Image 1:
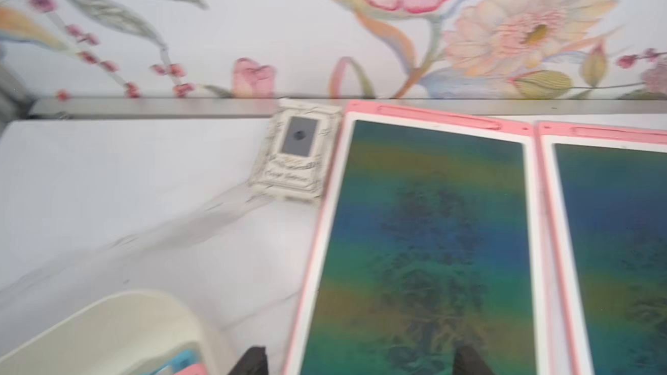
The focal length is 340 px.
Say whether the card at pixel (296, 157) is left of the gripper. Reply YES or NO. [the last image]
YES
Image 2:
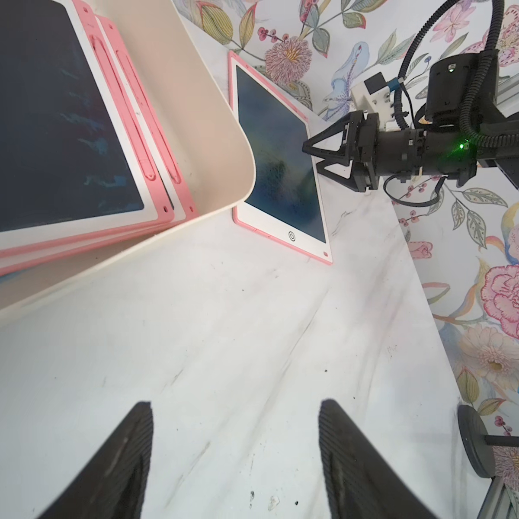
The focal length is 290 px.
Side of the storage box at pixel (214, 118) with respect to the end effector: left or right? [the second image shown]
left
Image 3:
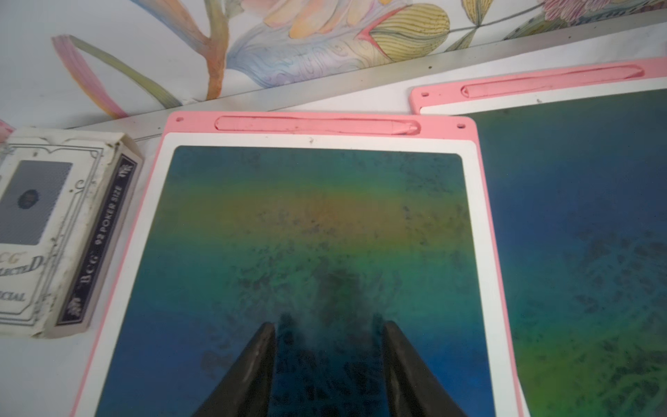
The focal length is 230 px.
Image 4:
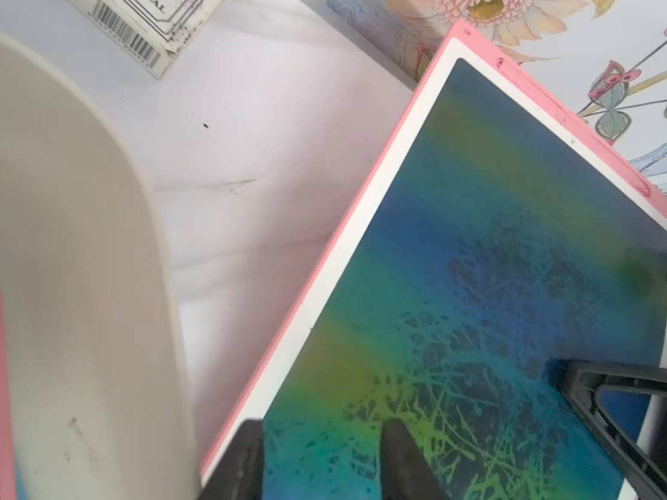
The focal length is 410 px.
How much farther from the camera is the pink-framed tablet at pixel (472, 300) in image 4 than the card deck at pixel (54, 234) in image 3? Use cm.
7.5cm
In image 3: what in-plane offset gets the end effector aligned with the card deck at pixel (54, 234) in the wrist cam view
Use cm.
13.5cm to the left and 2.4cm up
